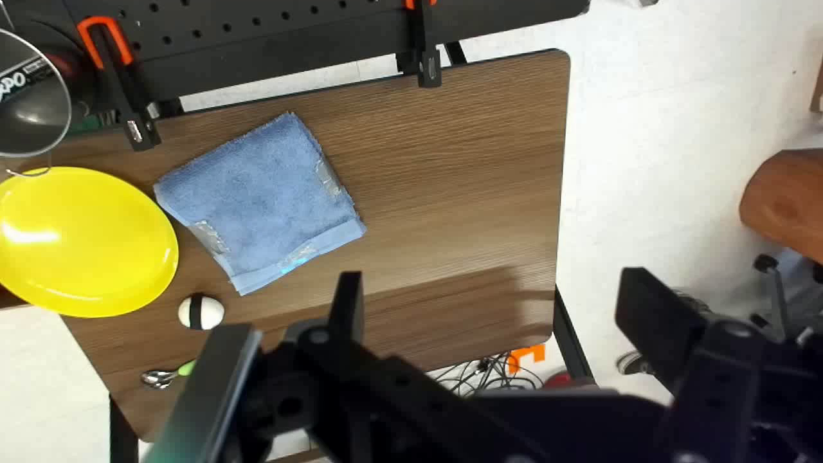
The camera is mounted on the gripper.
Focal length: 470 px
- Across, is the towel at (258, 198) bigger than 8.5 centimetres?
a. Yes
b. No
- a
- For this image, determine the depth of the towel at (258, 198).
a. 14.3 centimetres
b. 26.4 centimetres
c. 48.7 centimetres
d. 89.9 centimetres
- c
